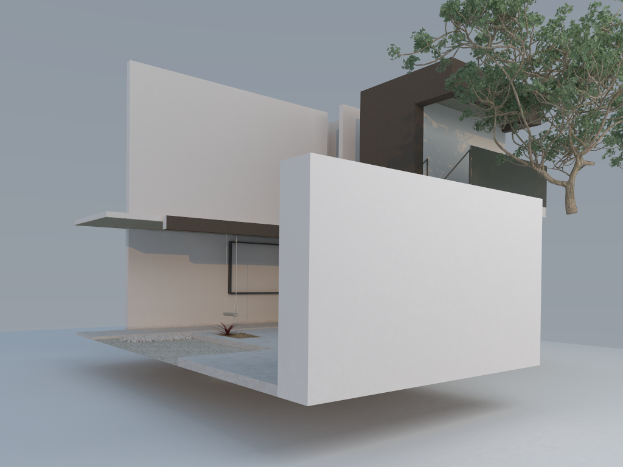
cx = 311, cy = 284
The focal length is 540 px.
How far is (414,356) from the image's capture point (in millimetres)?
5930

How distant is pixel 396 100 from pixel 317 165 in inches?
324

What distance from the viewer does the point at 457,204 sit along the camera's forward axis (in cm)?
639

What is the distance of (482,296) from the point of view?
22.1 ft

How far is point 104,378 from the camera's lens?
964 centimetres

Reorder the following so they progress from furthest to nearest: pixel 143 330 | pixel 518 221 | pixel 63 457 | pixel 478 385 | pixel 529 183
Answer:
pixel 529 183 > pixel 143 330 > pixel 478 385 > pixel 518 221 > pixel 63 457

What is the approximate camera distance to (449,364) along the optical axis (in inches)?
249

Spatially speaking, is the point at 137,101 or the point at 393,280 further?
the point at 137,101

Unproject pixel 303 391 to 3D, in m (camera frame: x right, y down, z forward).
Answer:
(-0.08, 1.01, 5.05)

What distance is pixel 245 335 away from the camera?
32.5ft

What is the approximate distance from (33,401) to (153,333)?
3.18 meters

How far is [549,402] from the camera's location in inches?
319

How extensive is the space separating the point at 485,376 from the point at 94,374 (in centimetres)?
736

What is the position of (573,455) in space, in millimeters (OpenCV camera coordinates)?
(2760, 1802, 5661)

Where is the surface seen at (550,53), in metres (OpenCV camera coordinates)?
(3.77, -3.65, 8.47)

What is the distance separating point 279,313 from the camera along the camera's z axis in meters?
5.36

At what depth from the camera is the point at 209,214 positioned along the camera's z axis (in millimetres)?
12777

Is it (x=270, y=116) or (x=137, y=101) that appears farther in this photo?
(x=270, y=116)

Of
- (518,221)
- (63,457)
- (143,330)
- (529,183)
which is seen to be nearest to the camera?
(63,457)

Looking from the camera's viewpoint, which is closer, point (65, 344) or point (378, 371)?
point (378, 371)

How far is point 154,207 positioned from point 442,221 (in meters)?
7.66

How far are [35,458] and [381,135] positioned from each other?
398 inches

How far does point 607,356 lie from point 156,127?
12.0 meters
